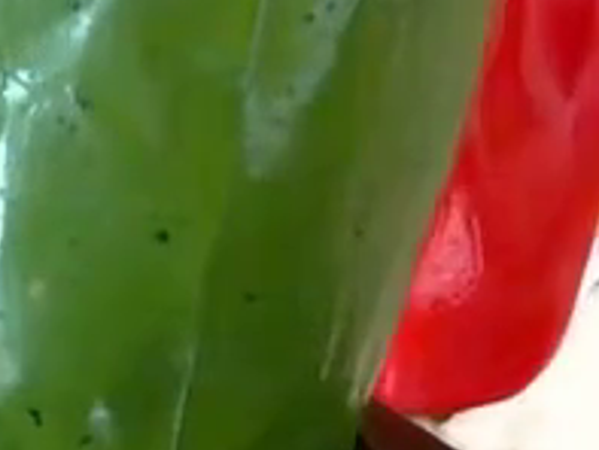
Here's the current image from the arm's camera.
Which object lies further away from the lens, pixel [500, 411] or pixel [396, 250]? Return JSON. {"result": "pixel [500, 411]"}
Depth of pixel [442, 335] from the viewer? Give it in cm. Roughly is fine. Return JSON. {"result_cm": 14}
how far is pixel [500, 411] from pixel [539, 241] in real life
Give it in cm. Roughly is fine. Return JSON. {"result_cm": 10}
Please identify which of pixel [269, 135] and pixel [515, 44] is nearest the camera. Return JSON. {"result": "pixel [269, 135]"}
What distance is there between pixel [396, 250] and pixel [269, 135]? Give it in cm. Roughly is fine. Return JSON. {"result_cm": 2}
Give an estimate of the distance between pixel [424, 302] and pixel [515, 44]. Give it in cm. Roughly is fine. Return JSON. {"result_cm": 4}
